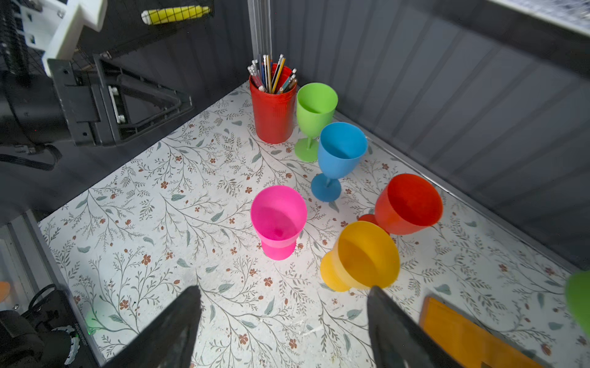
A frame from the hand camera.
<question>Tell me if the tool tip is pointed at the red pencil cup at pixel (273, 108) with no more than 9.7 mm of miss. (yes/no)</question>
<answer>no</answer>
